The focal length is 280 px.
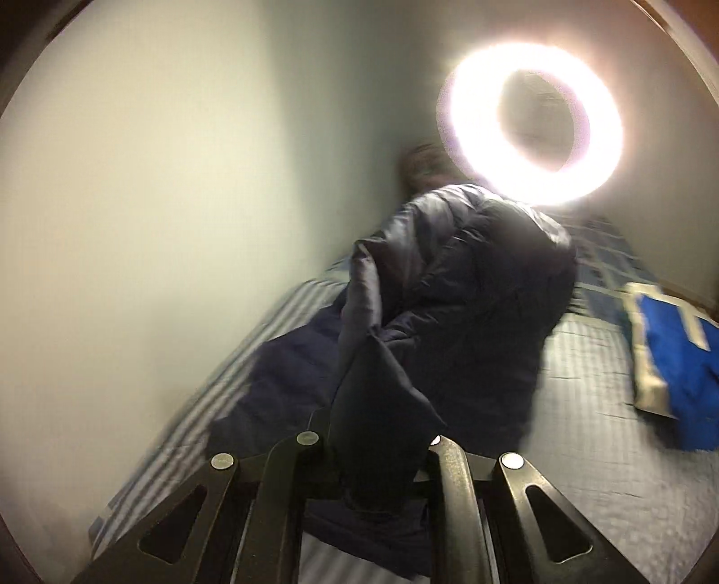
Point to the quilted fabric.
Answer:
(454, 292)

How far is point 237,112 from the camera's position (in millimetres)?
375

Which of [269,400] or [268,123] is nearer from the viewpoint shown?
[269,400]

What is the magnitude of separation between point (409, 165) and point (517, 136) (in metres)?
0.693

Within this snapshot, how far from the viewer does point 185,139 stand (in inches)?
12.12

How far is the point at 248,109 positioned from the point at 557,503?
614 millimetres

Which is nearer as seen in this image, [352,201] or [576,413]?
[576,413]

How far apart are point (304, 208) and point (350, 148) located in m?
0.285

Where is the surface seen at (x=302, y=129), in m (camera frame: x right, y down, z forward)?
(-0.141, -0.421, 0.543)

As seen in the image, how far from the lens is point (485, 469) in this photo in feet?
0.224

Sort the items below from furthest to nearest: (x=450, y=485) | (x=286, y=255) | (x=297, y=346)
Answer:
(x=286, y=255)
(x=297, y=346)
(x=450, y=485)

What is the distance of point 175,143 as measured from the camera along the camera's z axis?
294mm

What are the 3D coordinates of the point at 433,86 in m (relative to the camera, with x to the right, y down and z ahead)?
(0.342, -1.055, 0.968)

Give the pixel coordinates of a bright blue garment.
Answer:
[679, 364]

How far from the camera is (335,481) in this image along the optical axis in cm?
6.8

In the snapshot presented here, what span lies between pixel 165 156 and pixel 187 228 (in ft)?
0.417

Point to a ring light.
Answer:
(535, 126)

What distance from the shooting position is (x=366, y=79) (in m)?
0.708

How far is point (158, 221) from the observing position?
315mm

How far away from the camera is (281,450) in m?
0.074
